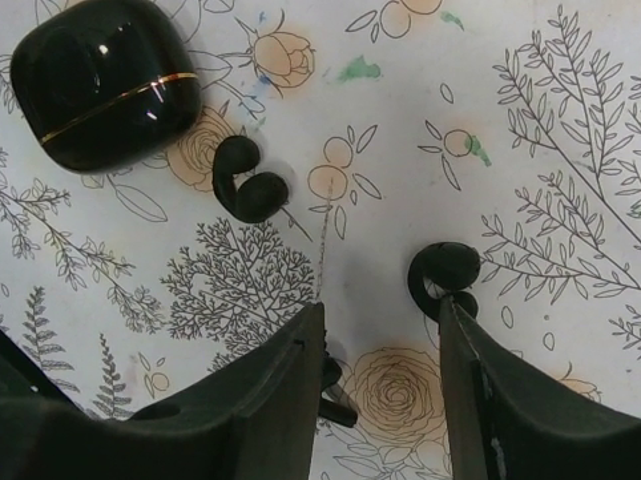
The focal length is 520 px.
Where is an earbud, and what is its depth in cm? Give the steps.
Pixel: (257, 201)
Endpoints: (218, 147), (270, 216)
Apparent size = √((270 - 218)² + (216 - 147)²) = 86 px
Actual size ≈ 2.6 cm
Depth = focal length · actual size / apparent size = 520 · 2.6 / 86 = 15.7 cm
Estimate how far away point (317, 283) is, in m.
0.174
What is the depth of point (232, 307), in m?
0.182
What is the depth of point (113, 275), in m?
0.186
